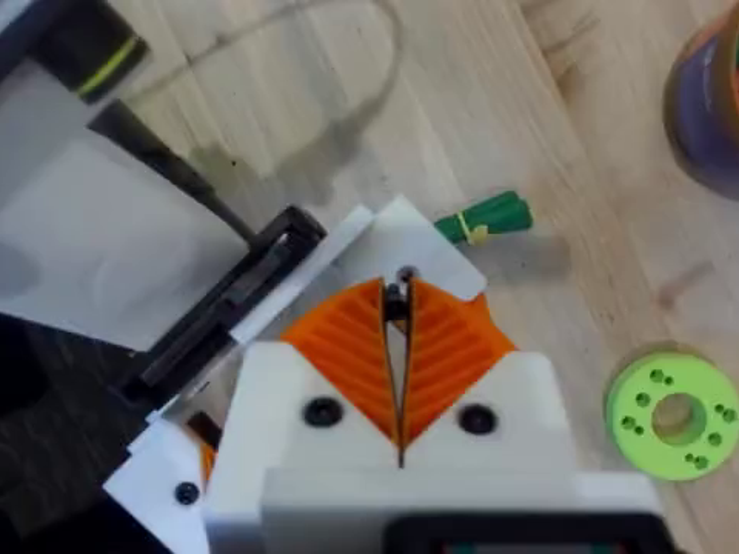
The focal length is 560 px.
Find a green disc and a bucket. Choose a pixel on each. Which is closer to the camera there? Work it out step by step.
Green disc: at (678, 454), depth ≈ 39.1 cm
Bucket: at (722, 153), depth ≈ 33.6 cm
Compare the depths: 33.6 < 39.1
Answer: bucket
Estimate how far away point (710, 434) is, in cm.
39.6
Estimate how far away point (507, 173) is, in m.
0.401
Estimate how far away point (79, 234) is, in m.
0.161
